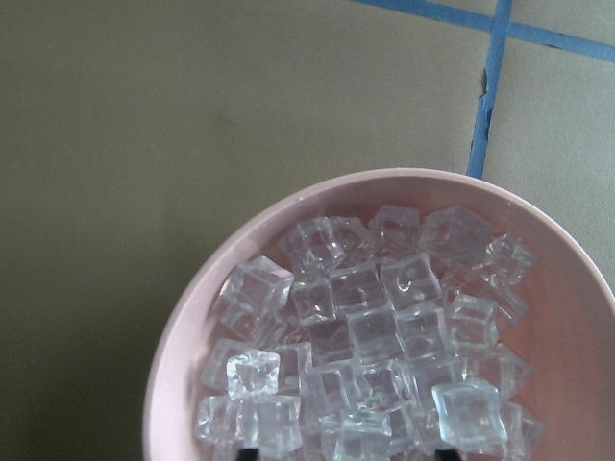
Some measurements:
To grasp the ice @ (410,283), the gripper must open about 0.025 metres.
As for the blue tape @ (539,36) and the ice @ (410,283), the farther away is the blue tape.
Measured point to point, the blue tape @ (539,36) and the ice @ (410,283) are 0.193 metres apart.
